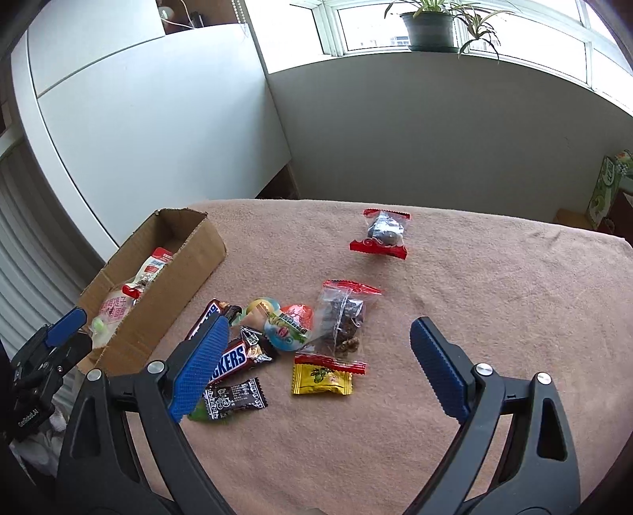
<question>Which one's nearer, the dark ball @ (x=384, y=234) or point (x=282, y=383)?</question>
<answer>point (x=282, y=383)</answer>
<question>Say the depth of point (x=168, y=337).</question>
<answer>22.9 cm</answer>
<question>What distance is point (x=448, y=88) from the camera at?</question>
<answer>45.1 cm</answer>
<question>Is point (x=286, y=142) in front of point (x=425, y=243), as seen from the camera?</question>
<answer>no</answer>
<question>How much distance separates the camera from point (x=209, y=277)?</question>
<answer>28.7 cm</answer>
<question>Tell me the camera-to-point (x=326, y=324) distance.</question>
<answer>18.1 cm</answer>
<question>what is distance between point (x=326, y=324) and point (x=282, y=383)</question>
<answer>6.2 cm</answer>
